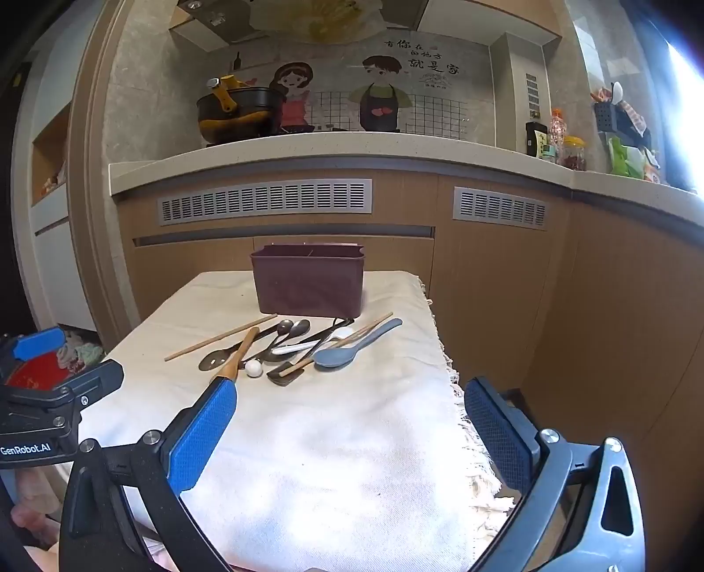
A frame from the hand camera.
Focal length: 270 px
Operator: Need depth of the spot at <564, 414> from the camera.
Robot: About 21.2 inches.
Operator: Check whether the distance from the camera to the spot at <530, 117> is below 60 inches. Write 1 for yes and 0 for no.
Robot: 1
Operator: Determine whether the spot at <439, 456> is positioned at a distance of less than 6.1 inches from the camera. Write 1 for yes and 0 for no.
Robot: 0
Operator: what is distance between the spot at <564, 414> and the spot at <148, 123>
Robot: About 65.4 inches.
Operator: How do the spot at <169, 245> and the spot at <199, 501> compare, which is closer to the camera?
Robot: The spot at <199, 501>.
